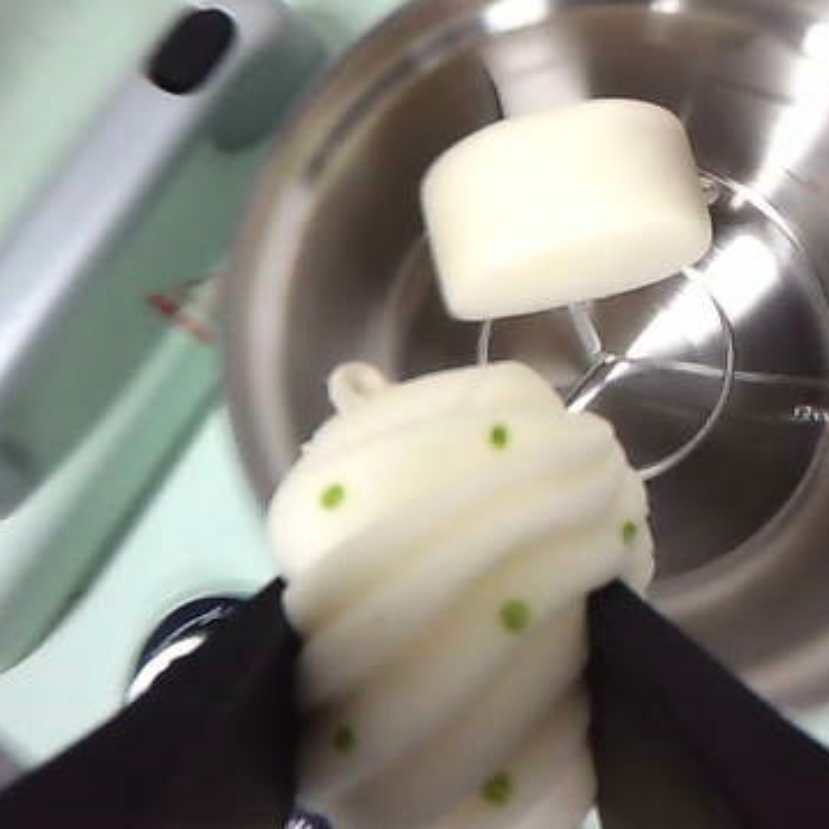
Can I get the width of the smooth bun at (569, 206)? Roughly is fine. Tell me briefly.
It's about 0.04 m across.

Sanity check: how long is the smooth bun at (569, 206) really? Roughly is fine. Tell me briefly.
0.06 m or so.

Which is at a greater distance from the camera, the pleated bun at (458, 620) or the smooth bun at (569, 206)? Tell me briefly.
The smooth bun lies farther out.

